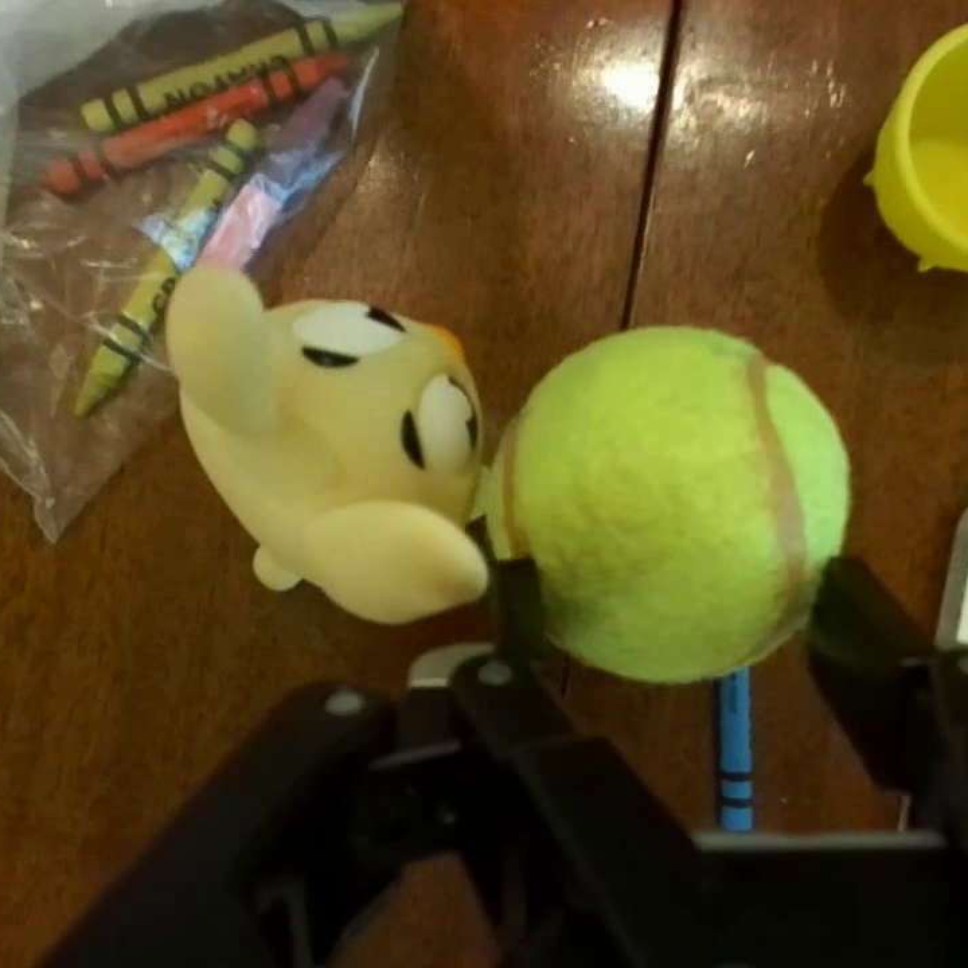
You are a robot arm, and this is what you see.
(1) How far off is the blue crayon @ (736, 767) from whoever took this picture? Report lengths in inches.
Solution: 9.8
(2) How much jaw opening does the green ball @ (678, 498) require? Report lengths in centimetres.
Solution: 5.6
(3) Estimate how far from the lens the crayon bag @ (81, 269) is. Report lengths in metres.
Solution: 0.245
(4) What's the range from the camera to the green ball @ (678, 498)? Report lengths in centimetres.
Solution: 14.7
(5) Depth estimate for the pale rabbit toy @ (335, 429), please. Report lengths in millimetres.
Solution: 159
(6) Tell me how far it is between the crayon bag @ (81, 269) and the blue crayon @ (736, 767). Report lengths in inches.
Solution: 8.1
